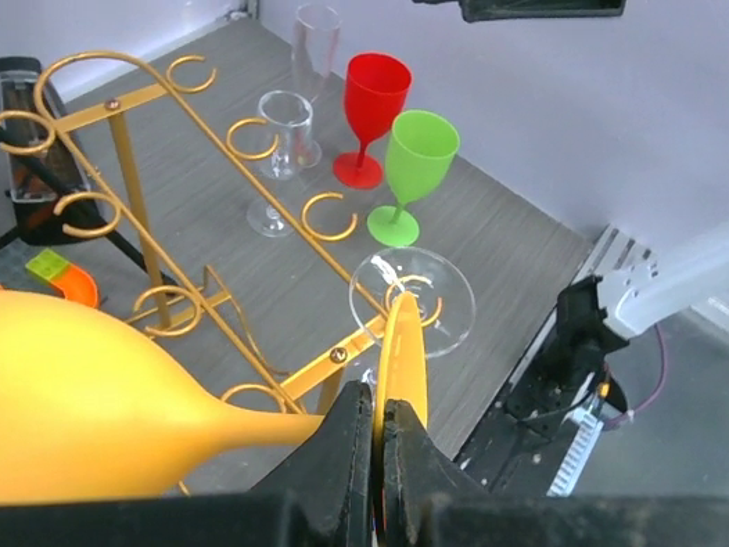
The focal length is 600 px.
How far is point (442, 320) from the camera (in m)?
0.78
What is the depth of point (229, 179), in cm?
81.6
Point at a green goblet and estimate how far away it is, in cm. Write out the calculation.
Pixel: (426, 139)
Opposite edges: (396, 245), (431, 112)
Size in pixels = √((431 − 396)² + (245 − 112)²) = 138 px
Actual size ≈ 18.5 cm
Depth = focal length × actual size / size in pixels = 600 × 18.5 / 138 = 80.4 cm
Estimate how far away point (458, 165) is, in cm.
94.8
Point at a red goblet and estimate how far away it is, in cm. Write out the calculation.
Pixel: (376, 72)
Opposite edges: (360, 187), (382, 55)
Size in pixels = √((382 − 360)² + (187 − 55)²) = 134 px
Actual size ≈ 18.4 cm
Depth = focal length × actual size / size in pixels = 600 × 18.4 / 134 = 82.4 cm
